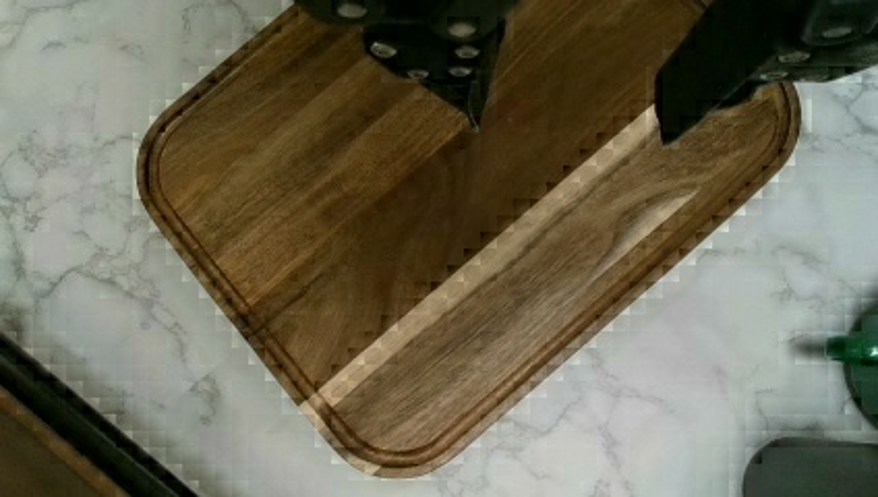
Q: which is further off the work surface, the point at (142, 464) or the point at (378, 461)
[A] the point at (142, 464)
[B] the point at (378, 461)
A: [A] the point at (142, 464)
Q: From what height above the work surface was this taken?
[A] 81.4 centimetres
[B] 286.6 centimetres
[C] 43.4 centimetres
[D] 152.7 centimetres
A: [C] 43.4 centimetres
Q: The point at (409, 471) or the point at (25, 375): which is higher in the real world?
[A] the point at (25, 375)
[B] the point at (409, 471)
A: [A] the point at (25, 375)
